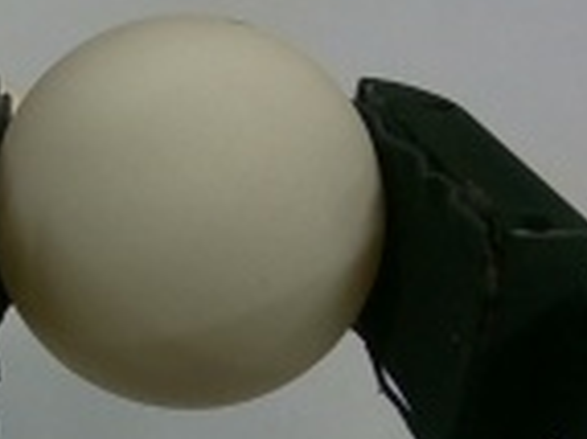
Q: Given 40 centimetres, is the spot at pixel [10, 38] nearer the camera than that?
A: Yes
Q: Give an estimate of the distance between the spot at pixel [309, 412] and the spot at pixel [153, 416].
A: 4.3 centimetres
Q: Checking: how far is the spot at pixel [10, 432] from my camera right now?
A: 24.1 centimetres
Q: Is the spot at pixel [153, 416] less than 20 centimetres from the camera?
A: No
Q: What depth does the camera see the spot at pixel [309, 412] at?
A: 26.0 centimetres
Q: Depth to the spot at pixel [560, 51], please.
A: 35.7 centimetres
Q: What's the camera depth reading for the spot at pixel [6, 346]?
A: 25.5 centimetres
